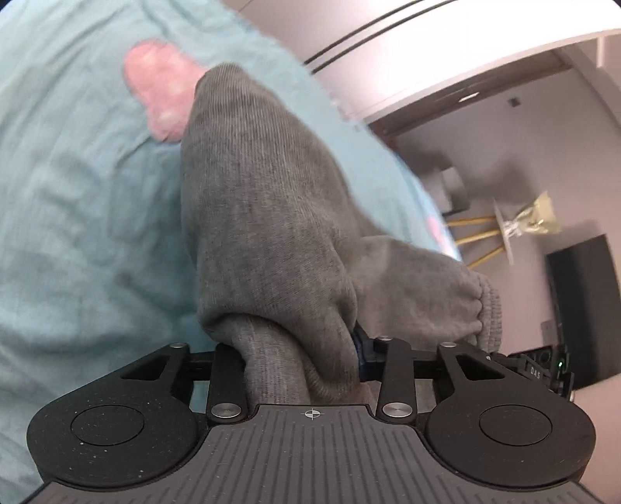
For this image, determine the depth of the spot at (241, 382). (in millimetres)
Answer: around 72mm
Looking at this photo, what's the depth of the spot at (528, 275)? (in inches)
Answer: around 64.9in
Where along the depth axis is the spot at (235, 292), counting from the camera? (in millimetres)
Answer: around 89mm
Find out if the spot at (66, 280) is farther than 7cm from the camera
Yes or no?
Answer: yes
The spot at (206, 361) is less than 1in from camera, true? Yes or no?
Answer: no
